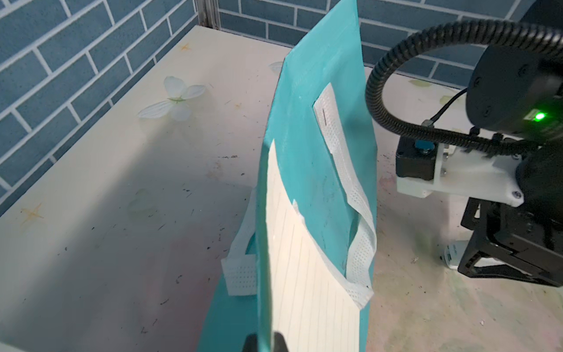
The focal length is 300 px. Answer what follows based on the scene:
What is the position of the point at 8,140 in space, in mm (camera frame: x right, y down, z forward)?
(-345, -43, 352)

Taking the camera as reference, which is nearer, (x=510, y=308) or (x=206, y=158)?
(x=510, y=308)

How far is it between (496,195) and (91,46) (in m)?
0.520

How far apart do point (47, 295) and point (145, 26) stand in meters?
0.425

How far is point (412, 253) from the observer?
1.151ft

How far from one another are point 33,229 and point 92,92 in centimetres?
21.1

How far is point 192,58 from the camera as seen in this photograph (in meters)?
0.545

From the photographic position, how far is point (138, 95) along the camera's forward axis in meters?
0.479

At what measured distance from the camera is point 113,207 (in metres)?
0.365

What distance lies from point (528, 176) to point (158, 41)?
23.08 inches

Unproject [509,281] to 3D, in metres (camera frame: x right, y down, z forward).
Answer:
(0.247, 0.107, 0.340)

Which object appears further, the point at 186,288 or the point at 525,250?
the point at 186,288

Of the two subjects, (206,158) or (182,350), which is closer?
(182,350)

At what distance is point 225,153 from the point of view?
41.9 centimetres

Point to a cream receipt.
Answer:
(308, 298)

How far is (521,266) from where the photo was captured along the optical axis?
0.770 ft

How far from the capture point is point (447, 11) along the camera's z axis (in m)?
0.506

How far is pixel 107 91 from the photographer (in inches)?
18.75
